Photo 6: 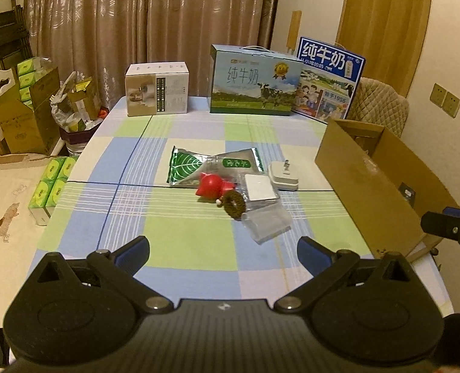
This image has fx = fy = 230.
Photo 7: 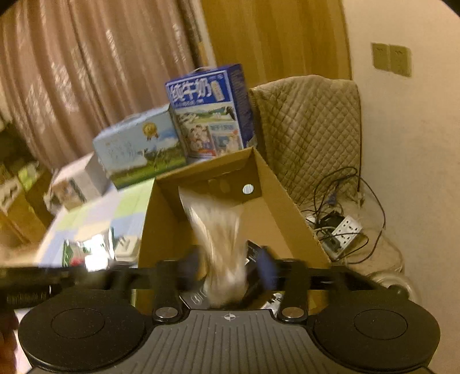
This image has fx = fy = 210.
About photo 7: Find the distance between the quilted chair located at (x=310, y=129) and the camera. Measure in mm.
roughly 687 millimeters

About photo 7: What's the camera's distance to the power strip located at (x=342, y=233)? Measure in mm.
roughly 643 millimeters

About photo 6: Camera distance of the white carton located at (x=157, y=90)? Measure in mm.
roughly 566 millimeters

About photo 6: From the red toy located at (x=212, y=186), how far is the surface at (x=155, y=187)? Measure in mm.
roughly 114 millimeters

